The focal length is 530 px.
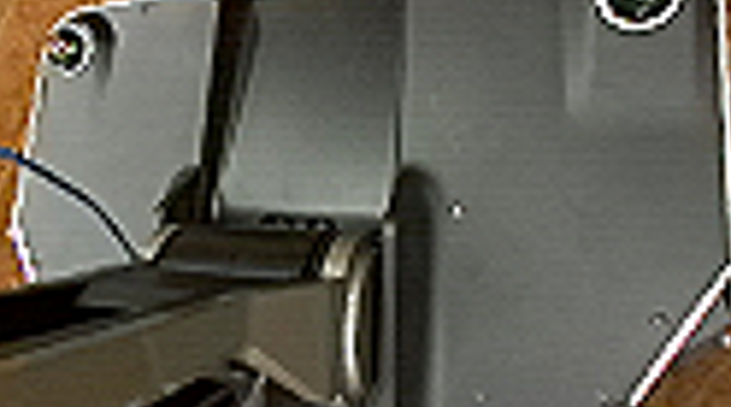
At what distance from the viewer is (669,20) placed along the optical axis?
0.39 m

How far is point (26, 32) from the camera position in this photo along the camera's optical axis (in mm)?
917

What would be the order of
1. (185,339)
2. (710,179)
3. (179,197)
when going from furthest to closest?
(179,197) → (710,179) → (185,339)

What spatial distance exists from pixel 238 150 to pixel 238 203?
54 mm

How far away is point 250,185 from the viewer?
51.2cm

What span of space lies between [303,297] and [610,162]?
0.25m

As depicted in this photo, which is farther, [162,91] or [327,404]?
[162,91]

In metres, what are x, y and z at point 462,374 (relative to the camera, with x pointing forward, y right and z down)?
(0.400, 0.071, 0.125)

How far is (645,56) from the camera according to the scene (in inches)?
15.52

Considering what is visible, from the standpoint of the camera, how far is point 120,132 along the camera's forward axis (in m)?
0.53

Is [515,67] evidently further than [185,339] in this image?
Yes

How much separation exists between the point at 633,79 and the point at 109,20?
500 mm

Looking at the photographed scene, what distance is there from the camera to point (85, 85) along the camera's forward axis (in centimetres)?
54.7

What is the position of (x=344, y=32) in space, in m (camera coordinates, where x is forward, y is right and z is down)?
(0.488, -0.019, -0.159)

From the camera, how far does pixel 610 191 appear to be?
1.297ft

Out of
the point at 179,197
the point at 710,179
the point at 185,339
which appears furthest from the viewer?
the point at 179,197

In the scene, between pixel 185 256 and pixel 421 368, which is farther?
pixel 421 368

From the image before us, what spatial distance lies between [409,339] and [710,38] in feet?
1.01

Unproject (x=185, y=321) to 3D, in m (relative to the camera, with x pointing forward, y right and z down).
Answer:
(0.207, -0.070, 0.046)

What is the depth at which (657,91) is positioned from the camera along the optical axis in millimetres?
392

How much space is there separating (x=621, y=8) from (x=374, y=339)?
302mm

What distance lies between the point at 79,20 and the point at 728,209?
0.61m

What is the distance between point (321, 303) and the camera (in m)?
0.31
